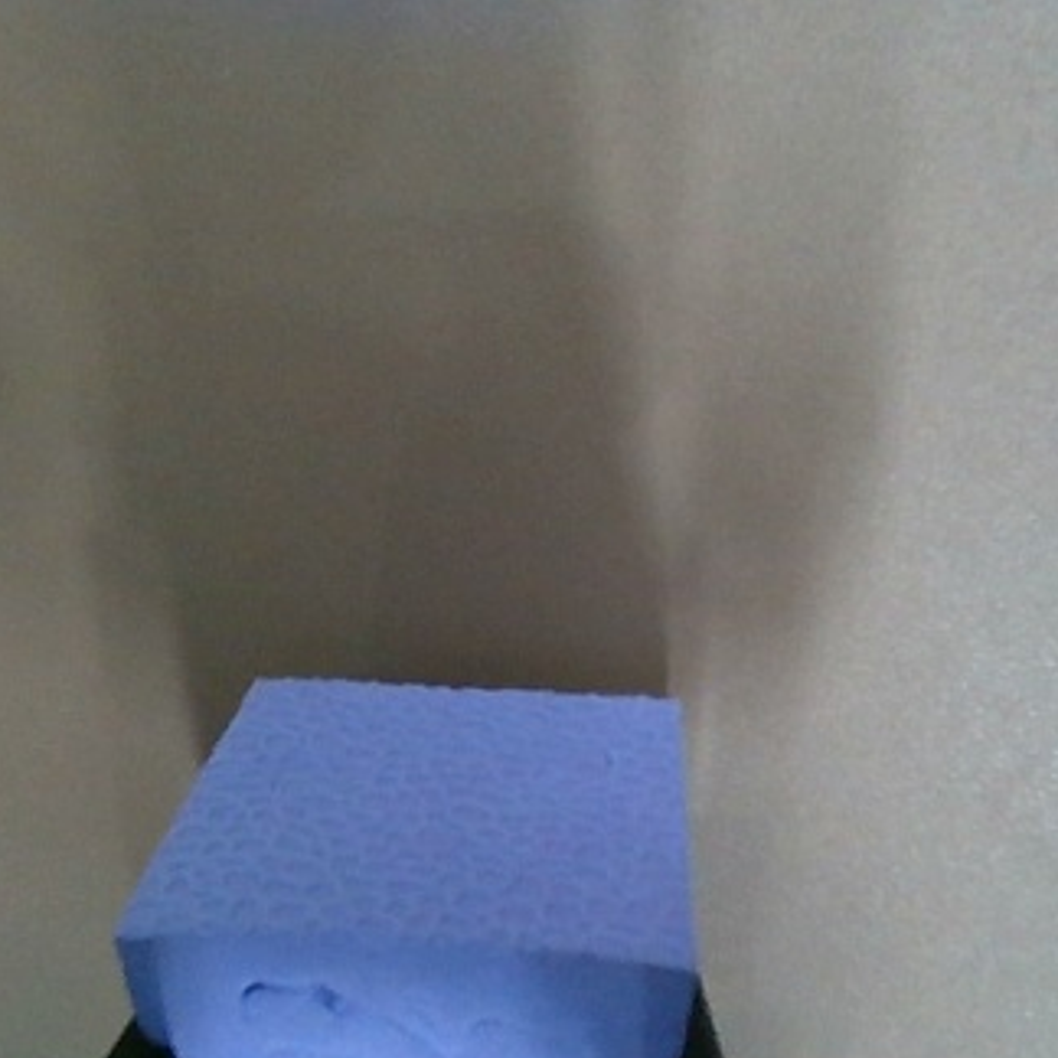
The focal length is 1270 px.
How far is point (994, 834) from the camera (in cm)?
17.6
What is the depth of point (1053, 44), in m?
0.144
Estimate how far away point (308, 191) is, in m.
0.166
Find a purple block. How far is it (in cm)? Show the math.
Position in the image: (406, 932)
Edge pixels: (138, 1018), (684, 1018)
Span in the image = 684 - 138 = 546 px
Actual span ~ 5.5 cm
Depth = focal length * actual span / span in the image = 1270 * 5.5 / 546 = 12.8 cm
